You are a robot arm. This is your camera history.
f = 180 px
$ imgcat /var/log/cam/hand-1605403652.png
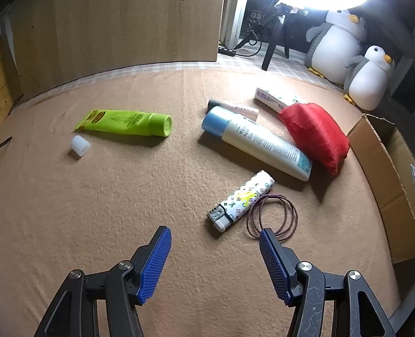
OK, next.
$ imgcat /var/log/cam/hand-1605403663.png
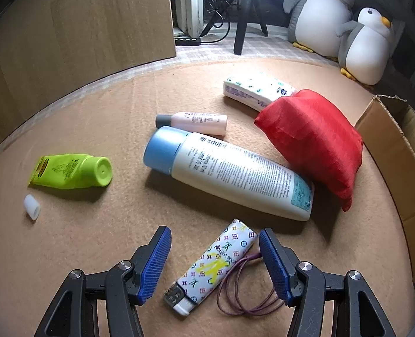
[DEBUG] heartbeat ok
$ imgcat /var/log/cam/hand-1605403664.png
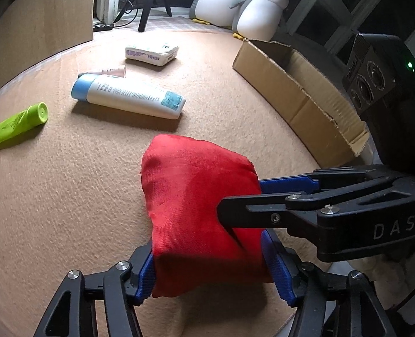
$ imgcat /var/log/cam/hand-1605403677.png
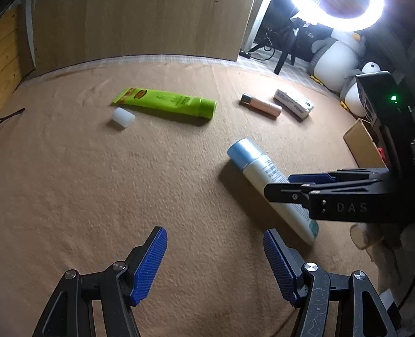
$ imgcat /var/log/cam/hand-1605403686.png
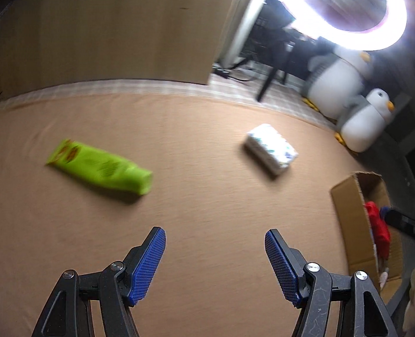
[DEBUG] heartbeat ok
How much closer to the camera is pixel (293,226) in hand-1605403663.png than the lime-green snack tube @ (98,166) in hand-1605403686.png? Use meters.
0.052 m
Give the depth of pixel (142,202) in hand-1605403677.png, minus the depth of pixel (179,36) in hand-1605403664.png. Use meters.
-0.149 m
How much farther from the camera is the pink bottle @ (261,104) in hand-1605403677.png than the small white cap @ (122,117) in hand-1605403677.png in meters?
0.067 m
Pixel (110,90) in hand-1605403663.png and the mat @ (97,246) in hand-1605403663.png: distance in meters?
0.229 m
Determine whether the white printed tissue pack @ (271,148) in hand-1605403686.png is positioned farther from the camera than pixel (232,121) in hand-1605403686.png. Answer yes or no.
No
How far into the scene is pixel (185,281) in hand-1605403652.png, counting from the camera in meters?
0.135 m
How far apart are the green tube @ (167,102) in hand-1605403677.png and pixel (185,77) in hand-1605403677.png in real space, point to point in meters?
0.102 m
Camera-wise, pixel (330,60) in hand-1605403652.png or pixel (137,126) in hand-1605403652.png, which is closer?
Pixel (137,126) in hand-1605403652.png
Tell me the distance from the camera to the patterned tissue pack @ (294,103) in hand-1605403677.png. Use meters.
0.299 m
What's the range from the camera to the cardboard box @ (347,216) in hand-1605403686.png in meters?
0.230 m
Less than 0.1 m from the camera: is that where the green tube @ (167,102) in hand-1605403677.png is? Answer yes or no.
No
